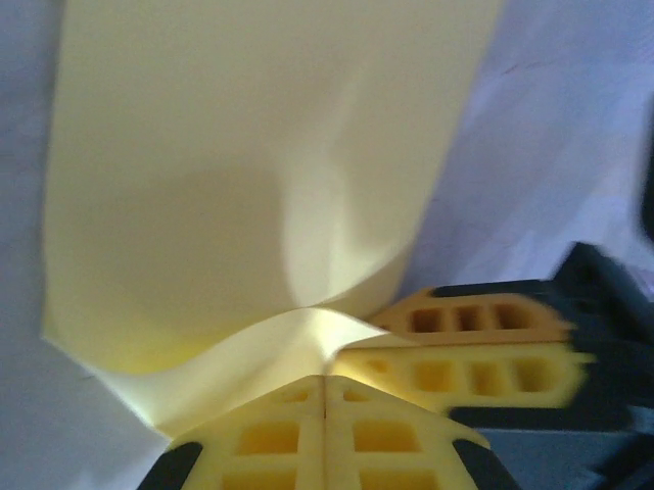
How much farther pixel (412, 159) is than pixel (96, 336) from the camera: 0.05 m.
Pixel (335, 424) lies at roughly 0.07 m from the camera.
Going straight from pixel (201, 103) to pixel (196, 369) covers 0.06 m.
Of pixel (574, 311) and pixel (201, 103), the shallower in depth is pixel (201, 103).
